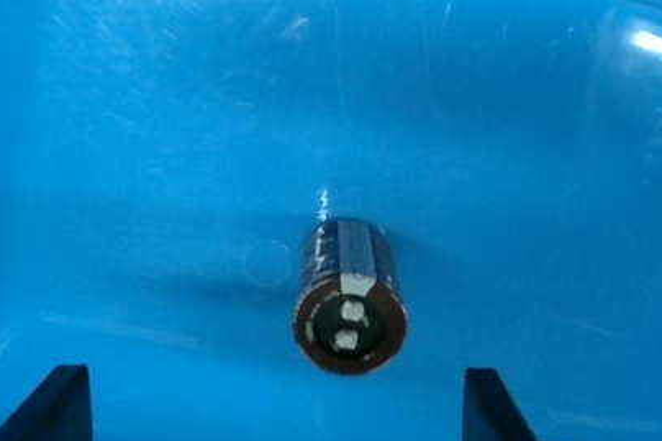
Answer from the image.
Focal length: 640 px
- Do I correct left or right to get aligned with the blue tray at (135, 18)?
- Left
- To grab the capacitor, do I steer left or right?
- Right
- The capacitor - up or down from the tool axis in the wrist image?
- Up
